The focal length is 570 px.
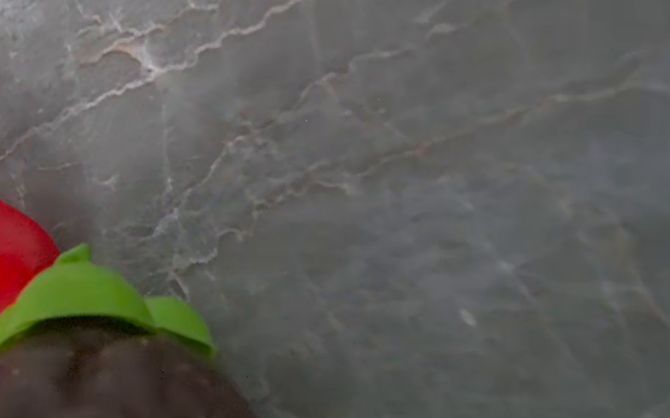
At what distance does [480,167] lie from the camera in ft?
0.347

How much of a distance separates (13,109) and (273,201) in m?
0.075

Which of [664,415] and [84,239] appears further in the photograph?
[84,239]

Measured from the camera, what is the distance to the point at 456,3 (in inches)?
4.31

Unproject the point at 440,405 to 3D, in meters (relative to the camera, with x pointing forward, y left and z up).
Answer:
(0.103, -0.016, -0.030)

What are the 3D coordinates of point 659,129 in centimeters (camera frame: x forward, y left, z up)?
(10.1, -4.2, 1.0)

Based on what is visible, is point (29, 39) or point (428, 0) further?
point (29, 39)

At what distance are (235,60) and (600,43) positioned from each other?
5.8 cm

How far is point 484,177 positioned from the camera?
0.106 m

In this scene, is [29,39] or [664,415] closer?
[664,415]

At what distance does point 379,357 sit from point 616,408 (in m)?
0.032

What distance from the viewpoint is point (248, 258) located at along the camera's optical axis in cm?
11.3

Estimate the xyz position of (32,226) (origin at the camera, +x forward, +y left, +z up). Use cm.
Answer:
(11.5, 6.6, -0.3)

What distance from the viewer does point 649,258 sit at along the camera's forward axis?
99 millimetres

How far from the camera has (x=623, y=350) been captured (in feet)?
0.324

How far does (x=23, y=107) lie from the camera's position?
0.132 meters

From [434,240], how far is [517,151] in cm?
1.7

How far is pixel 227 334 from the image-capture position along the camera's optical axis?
112mm

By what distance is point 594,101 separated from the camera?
0.339 ft

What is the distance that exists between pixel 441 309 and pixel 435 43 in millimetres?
41

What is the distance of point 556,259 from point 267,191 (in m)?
0.047
